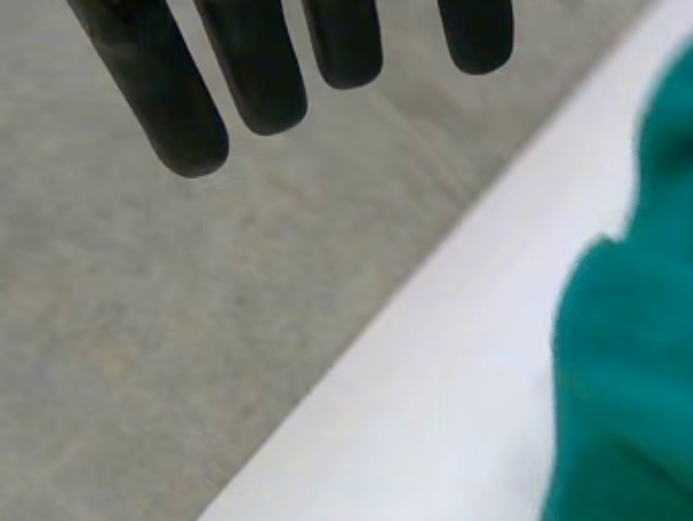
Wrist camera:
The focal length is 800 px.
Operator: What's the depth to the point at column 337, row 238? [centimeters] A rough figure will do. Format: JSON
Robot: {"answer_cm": 72}
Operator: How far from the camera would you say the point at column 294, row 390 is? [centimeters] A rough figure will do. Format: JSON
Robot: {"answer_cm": 72}
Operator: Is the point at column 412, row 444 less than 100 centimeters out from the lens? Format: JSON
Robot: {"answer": true}
